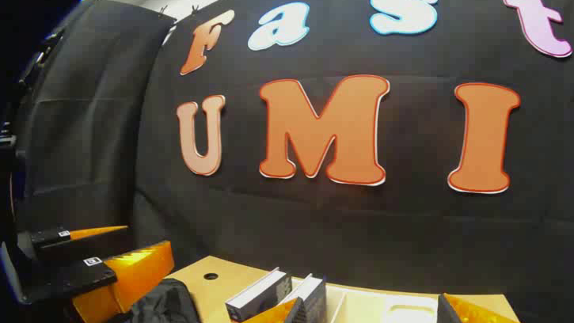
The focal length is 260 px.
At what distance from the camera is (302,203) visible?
69.6 centimetres

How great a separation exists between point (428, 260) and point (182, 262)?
113.8cm

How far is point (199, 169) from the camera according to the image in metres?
0.921

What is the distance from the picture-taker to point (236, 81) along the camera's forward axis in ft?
2.552

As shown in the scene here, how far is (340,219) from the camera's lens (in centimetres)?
64.7

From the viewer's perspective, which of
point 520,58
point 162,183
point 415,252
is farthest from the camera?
point 162,183

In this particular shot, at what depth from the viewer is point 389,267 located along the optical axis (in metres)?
0.599

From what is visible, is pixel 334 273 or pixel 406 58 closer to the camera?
pixel 406 58

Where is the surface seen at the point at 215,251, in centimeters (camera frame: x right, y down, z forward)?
(-31.8, 40.0, 97.0)

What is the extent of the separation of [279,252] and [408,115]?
0.608m

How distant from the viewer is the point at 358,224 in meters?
0.623

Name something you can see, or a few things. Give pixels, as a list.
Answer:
- black schoolbag (159,317)

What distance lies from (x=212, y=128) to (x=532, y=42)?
983mm

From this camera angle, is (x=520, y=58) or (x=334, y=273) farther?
(x=334, y=273)

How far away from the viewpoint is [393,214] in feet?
1.878

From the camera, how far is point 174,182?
3.413ft

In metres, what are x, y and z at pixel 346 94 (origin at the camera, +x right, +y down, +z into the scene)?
(0.134, -0.187, 0.585)

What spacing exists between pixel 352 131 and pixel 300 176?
198 mm
